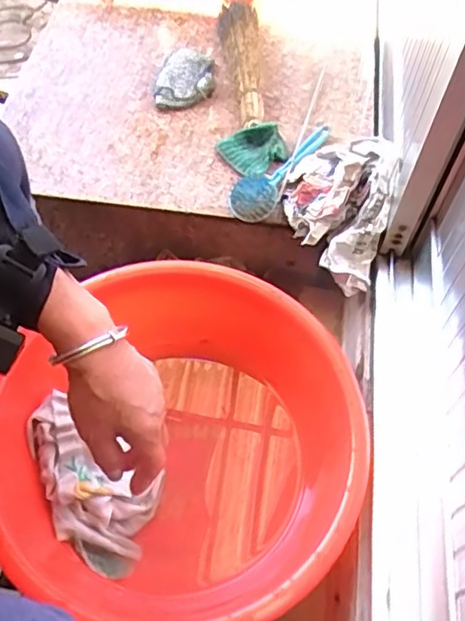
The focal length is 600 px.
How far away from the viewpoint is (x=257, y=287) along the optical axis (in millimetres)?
647

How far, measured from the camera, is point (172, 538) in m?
0.61

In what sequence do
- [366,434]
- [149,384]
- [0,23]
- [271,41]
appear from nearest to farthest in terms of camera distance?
[149,384], [366,434], [271,41], [0,23]

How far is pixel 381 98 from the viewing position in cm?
84.1

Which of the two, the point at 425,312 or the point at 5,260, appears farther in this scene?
the point at 425,312

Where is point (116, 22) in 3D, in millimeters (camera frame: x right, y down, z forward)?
(-185, -459, 934)

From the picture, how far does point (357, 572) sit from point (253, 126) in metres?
0.53

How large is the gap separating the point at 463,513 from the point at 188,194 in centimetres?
46.4

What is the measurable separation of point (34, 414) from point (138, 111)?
1.422 feet

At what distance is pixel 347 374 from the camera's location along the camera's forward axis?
601 millimetres

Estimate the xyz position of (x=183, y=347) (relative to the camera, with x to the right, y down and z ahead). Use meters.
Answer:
(-0.059, 0.044, 0.724)

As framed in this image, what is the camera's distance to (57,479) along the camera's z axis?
60.6 cm

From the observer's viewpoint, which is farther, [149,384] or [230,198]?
[230,198]

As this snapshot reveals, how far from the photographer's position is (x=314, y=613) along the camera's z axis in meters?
0.58

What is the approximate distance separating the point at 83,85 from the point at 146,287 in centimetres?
35.0

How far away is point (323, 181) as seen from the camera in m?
0.69

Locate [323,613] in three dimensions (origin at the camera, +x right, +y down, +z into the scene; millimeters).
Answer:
(85, 283, 573)

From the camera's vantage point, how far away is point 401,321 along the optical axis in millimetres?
701

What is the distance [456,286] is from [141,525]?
0.39 meters

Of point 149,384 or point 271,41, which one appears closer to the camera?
point 149,384

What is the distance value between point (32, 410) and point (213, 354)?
21.1 centimetres

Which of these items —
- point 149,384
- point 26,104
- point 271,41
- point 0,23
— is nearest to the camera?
point 149,384

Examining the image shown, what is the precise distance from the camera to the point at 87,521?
23.70 inches
